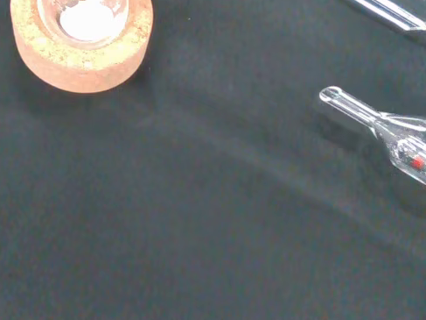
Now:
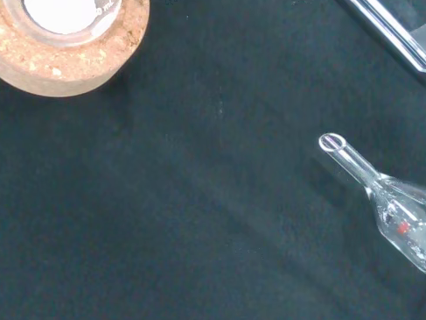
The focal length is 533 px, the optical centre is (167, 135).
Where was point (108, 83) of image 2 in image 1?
[133, 78]
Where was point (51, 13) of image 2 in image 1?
[77, 23]
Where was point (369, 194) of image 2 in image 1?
[375, 133]
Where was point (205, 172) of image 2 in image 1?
[224, 135]
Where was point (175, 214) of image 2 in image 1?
[204, 170]
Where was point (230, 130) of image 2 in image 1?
[241, 99]
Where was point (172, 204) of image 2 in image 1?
[201, 163]
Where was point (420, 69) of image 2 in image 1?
[406, 28]
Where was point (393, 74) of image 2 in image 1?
[381, 36]
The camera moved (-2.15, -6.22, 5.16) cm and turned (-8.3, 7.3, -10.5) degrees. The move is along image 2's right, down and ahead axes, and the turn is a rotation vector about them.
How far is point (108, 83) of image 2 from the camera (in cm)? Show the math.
Same point in image 1: (133, 78)
Lens distortion: small
With the camera's turn undone = (133, 78) rotated by (8.3, -7.3, 10.5) degrees = (81, -15)
Shift in y = -15 - 83 = -98 px
Pixels from centre = -15 - 135 = -150 px
Depth = (focal length × move down - pixels from centre × move ahead) / shift = (533 × (-6.22) - (-150) × 5.16) / (-98) = (-3315.26 - (-774)) / (-98) = -2541.26 / (-98) = 25.9 cm
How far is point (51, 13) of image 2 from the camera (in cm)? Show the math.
Same point in image 1: (77, 23)
Lens distortion: small
With the camera's turn undone = (77, 23) rotated by (8.3, -7.3, 10.5) degrees = (31, -87)
Shift in y = -87 - 13 = -100 px
Pixels from centre = -87 - 135 = -222 px
Depth = (focal length × move down - pixels from centre × move ahead) / shift = (533 × (-6.22) - (-222) × 5.16) / (-100) = (-3315.26 - (-1145.52)) / (-100) = -2169.74 / (-100) = 21.7 cm
